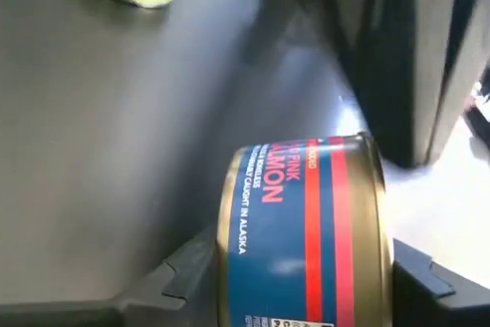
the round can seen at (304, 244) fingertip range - 3.0cm.
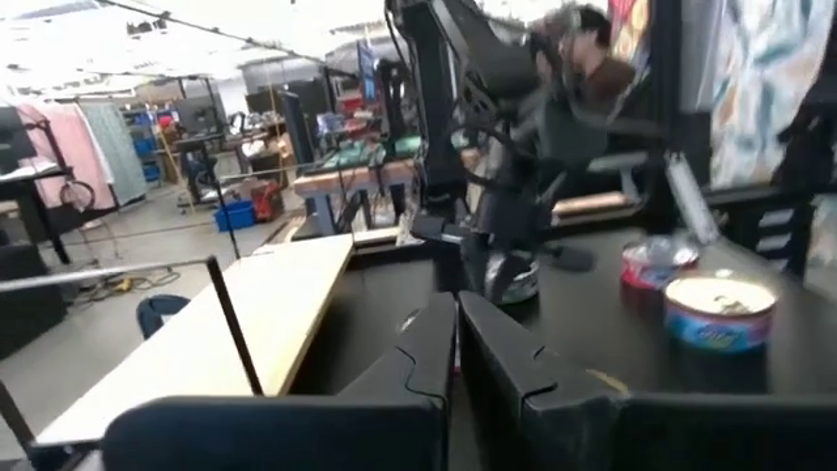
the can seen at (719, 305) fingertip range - 36.4cm.
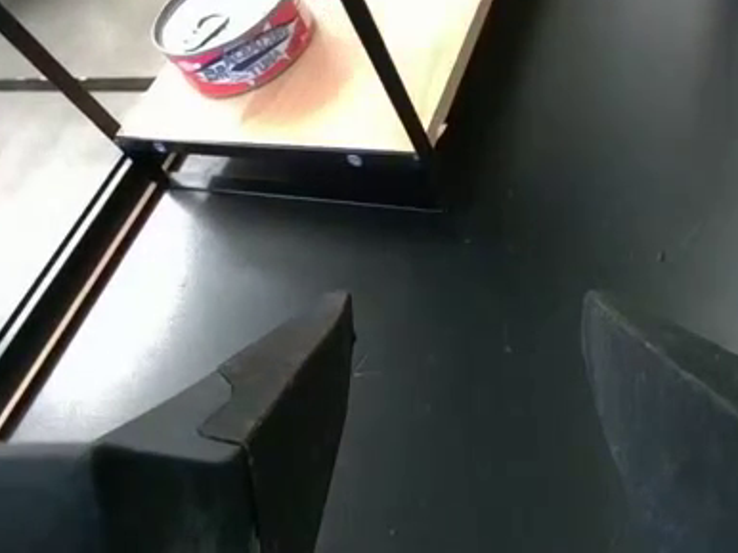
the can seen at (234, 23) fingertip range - 27.0cm.
